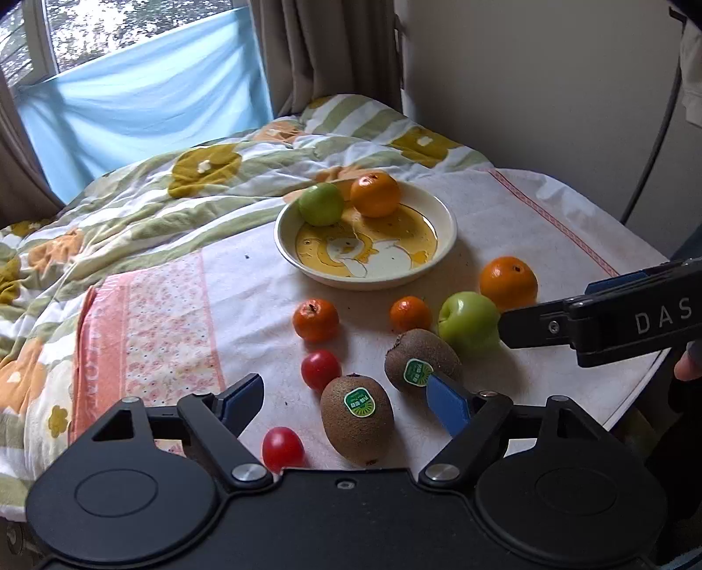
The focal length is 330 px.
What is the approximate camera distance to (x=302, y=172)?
845mm

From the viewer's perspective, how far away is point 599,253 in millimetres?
343

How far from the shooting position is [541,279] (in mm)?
322

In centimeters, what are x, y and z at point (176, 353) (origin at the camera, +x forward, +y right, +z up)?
(29.4, -16.9, -4.9)

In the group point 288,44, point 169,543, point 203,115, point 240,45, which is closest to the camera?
point 169,543

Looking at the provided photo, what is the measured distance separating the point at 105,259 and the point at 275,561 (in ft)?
3.06

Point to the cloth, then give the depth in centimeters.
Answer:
(518, 219), 39.7 centimeters

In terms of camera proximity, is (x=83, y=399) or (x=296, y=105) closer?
(x=83, y=399)

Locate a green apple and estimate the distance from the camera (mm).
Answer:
[321,203], 365 mm

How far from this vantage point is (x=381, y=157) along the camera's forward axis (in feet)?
2.79

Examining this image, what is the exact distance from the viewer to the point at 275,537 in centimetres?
4.4

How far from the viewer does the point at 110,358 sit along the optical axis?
29.2 cm

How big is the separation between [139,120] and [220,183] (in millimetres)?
806

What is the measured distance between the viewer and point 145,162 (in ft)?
3.10

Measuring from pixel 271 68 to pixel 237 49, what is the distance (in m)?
0.27

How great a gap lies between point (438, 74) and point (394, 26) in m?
0.34

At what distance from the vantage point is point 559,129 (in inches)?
28.09

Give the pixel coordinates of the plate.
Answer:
(441, 245)

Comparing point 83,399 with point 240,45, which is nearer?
point 83,399

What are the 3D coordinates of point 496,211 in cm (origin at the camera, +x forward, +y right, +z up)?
(41.0, 21.1, 13.0)
